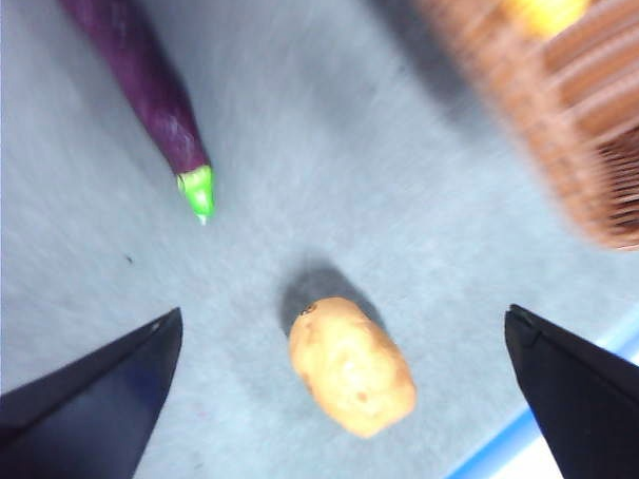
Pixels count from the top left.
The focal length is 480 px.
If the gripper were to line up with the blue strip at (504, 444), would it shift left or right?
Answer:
right
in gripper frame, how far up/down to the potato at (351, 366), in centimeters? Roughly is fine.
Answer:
down 10
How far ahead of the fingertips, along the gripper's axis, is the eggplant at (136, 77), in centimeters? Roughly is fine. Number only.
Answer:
17
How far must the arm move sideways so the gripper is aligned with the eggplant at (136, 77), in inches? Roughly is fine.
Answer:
left 5
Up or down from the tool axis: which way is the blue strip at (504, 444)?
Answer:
down
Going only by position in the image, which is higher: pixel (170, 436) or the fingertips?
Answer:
The fingertips.
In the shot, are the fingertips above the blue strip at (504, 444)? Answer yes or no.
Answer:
Yes.
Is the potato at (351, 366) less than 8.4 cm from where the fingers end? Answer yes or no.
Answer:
No.
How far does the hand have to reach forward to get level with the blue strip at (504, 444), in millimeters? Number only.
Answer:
160
